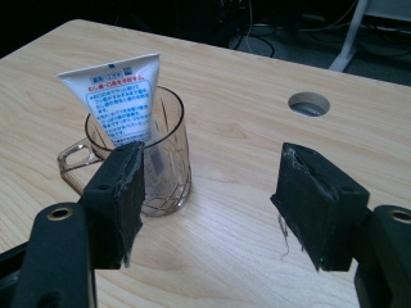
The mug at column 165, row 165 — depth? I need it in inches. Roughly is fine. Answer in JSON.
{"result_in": 8}
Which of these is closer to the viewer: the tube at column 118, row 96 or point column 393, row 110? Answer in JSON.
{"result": "tube at column 118, row 96"}
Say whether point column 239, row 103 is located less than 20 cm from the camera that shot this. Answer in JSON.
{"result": false}
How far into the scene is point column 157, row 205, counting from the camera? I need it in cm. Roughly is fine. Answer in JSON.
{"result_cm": 25}
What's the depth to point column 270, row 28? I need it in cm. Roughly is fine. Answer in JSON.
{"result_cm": 185}
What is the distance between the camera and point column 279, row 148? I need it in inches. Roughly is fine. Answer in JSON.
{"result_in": 12}
